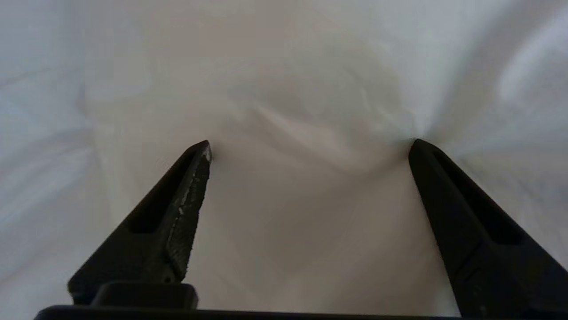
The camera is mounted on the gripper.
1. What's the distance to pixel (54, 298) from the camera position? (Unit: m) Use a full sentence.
Pixel (54, 298) appears at a camera distance of 0.146 metres.
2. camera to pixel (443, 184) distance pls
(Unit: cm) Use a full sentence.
Pixel (443, 184) has a depth from the camera of 9.9 centimetres.
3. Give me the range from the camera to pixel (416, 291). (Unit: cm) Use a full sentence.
The camera sees pixel (416, 291) at a depth of 14.2 centimetres.
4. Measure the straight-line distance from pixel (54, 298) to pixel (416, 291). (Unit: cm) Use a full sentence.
The distance separating pixel (54, 298) and pixel (416, 291) is roughly 18.2 centimetres.
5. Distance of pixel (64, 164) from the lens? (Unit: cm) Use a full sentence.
The depth of pixel (64, 164) is 14.6 centimetres.
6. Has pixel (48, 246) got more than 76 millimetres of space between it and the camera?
Yes.
